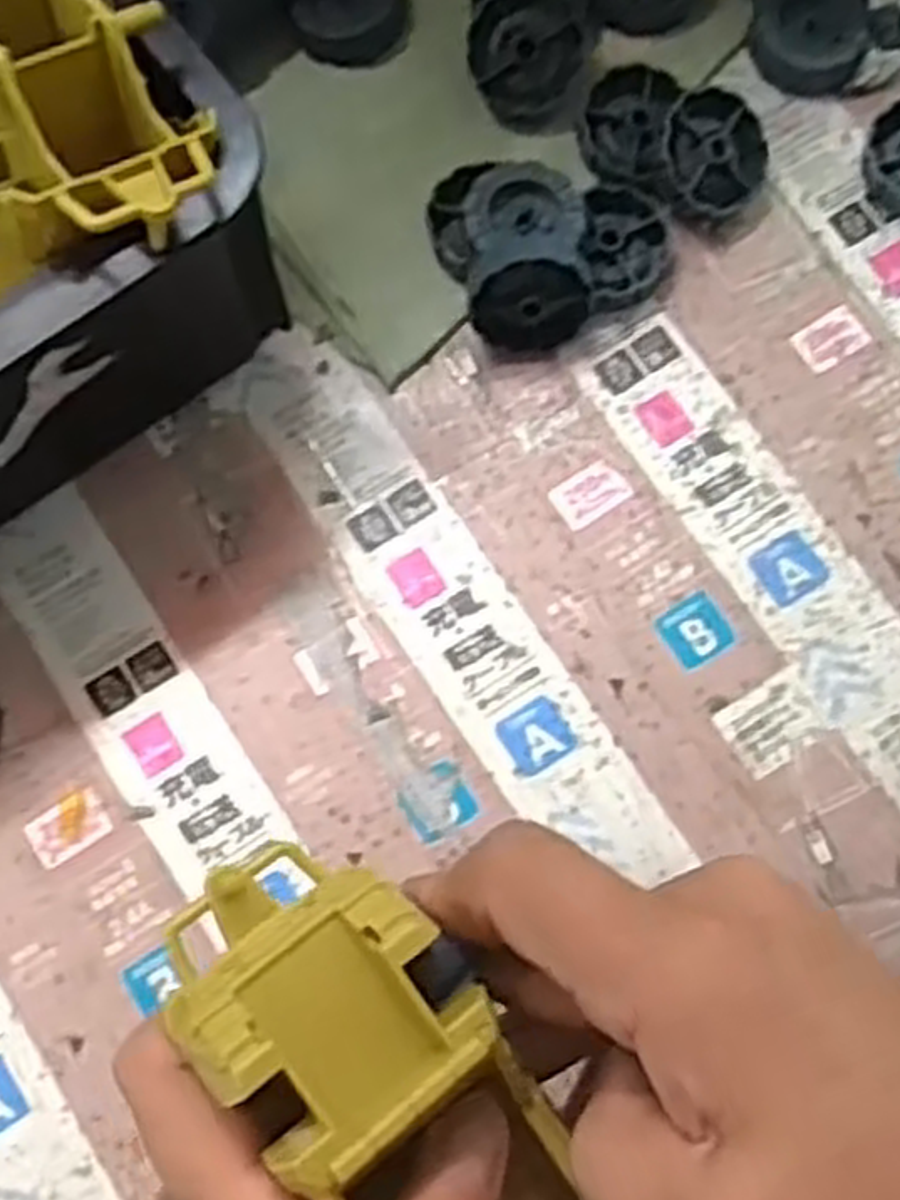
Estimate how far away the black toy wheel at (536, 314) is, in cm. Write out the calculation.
Endpoints: (468, 306), (591, 306)
Real size ≈ 3.9 cm
Apparent size = 591 − 468 = 123 px
Focal length ≈ 1260 px
Distance = focal length × real size ÷ apparent size = 1260 × 3.9 ÷ 123 = 40.0 cm
